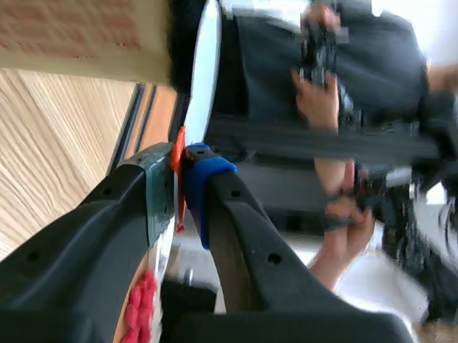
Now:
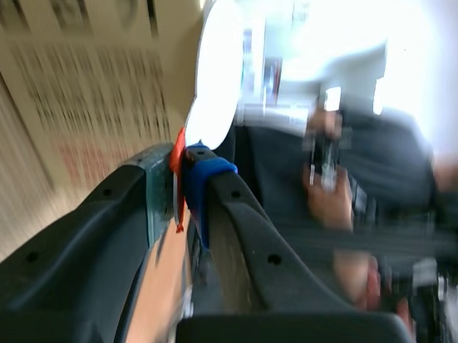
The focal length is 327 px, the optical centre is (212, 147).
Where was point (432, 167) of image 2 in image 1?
[426, 73]
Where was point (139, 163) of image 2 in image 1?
on the gripper
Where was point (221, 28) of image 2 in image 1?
out of view
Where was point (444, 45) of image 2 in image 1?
out of view
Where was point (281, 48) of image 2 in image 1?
out of view
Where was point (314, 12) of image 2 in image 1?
out of view
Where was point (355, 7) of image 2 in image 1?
out of view
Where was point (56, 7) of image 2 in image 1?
out of view
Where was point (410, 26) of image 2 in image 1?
out of view
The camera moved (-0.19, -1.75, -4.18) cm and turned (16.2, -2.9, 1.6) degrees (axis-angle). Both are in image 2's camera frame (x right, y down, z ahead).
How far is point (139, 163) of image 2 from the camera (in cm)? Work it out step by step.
Match in image 1: it moves with the camera, so can't triangulate
Depth by eye ≈ 9.7 cm
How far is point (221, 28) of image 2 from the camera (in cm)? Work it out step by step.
Match in image 1: out of view, so can't triangulate
Depth by eye ≈ 14.8 cm
